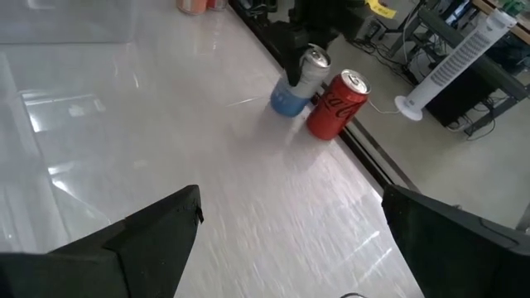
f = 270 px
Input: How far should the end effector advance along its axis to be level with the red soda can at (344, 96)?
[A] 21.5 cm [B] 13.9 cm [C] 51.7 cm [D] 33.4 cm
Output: [D]
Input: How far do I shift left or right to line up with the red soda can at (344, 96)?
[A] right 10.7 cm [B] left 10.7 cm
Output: [A]
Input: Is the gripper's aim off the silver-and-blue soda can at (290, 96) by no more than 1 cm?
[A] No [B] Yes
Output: [A]
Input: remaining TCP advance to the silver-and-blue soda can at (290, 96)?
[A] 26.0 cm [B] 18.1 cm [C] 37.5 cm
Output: [C]
